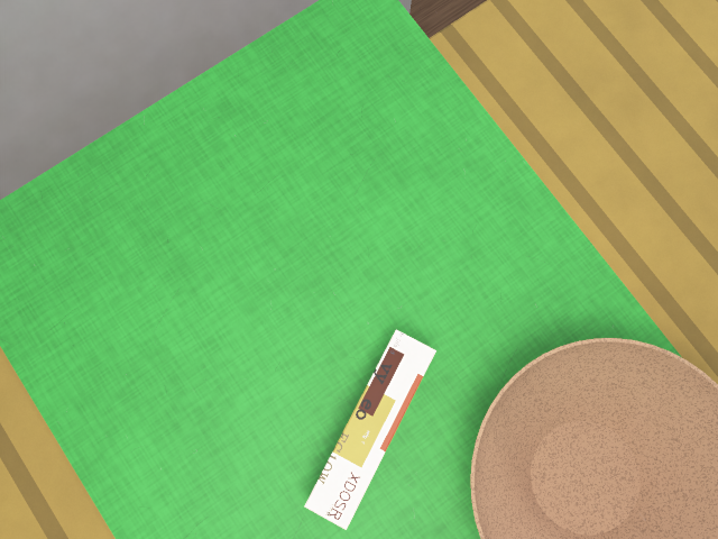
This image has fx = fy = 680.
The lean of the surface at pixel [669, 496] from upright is 46 deg.
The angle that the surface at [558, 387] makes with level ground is 48 deg.
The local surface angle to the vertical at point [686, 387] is 32 deg.
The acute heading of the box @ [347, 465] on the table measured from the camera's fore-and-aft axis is 27 deg.
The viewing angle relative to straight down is 12 deg.
